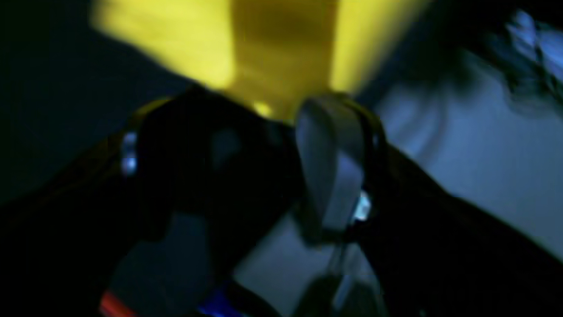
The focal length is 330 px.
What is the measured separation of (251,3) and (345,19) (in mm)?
38

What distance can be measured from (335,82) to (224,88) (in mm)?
49

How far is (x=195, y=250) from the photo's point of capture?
190mm

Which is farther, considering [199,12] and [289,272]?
[289,272]

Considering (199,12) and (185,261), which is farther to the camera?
(185,261)

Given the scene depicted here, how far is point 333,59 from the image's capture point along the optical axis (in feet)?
0.446

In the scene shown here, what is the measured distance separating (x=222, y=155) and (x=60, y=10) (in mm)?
107

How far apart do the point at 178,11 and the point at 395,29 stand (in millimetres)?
90

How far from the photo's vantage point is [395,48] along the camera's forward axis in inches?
5.28

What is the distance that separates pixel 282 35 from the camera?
135 mm

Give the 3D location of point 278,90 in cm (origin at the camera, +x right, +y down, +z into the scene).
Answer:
(-0.2, -2.9, 14.3)

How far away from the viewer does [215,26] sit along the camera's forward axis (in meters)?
0.138

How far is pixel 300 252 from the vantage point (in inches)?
7.25

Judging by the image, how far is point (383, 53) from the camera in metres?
0.135

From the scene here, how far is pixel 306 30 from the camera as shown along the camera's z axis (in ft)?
0.436

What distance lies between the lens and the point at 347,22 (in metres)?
0.130

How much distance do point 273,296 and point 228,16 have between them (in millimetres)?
157

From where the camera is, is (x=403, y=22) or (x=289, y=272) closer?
(x=403, y=22)

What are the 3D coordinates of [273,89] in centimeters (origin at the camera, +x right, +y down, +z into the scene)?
(-0.4, -3.0, 14.3)

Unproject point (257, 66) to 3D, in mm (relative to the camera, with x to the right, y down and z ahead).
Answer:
(-11, -40, 141)

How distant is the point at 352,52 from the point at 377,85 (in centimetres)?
1.8
